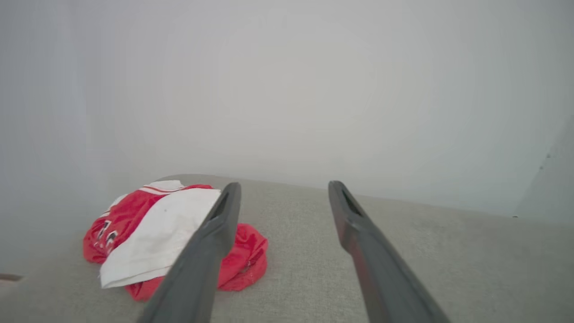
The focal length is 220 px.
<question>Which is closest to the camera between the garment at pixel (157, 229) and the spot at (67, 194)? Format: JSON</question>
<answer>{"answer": "garment at pixel (157, 229)"}</answer>
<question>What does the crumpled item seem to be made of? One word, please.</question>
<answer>Fabric</answer>
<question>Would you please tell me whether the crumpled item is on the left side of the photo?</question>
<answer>Yes, it's on the left.</answer>
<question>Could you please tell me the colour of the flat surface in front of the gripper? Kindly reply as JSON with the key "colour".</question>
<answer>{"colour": "grey"}</answer>
